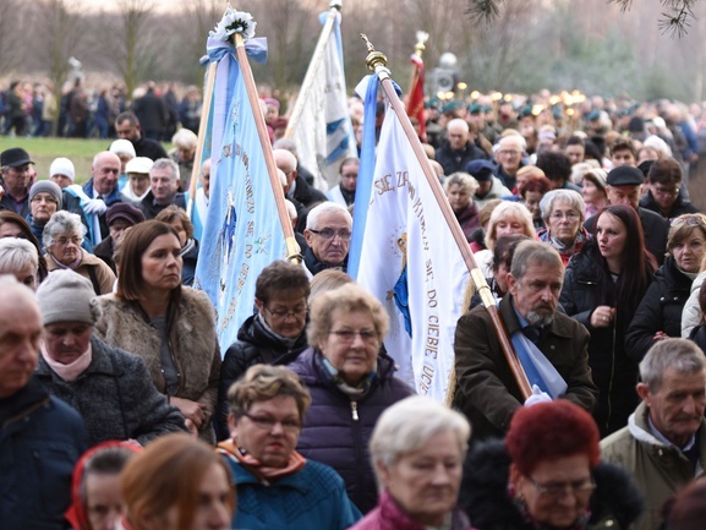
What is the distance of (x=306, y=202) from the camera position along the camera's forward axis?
80.3ft

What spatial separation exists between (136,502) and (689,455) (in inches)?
158

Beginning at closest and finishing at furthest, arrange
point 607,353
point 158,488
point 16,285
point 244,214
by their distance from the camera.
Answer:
point 158,488 → point 16,285 → point 607,353 → point 244,214

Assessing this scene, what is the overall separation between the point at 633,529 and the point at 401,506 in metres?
1.31

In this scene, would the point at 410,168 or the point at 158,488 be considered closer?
the point at 158,488

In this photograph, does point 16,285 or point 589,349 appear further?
point 589,349

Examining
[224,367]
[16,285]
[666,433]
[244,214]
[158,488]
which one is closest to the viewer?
[158,488]

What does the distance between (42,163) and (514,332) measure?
4242 cm

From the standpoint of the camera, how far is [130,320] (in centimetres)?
1279

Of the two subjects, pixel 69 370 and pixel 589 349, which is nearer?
pixel 69 370

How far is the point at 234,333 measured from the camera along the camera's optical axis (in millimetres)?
17316

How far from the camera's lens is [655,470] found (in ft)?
35.3

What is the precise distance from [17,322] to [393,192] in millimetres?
8673

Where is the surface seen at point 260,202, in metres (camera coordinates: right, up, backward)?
(-0.64, 0.43, -18.49)

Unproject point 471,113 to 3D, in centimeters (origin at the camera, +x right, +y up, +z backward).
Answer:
(194, 248, -4394)

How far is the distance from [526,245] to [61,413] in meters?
3.94

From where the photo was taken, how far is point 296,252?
54.1 ft

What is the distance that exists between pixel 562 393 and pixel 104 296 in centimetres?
227

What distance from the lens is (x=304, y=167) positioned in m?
27.3

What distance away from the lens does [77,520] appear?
857 centimetres

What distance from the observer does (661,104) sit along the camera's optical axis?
72509mm

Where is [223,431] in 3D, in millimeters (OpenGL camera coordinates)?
(-638, -818, -13212)

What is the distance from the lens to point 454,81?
6778 cm
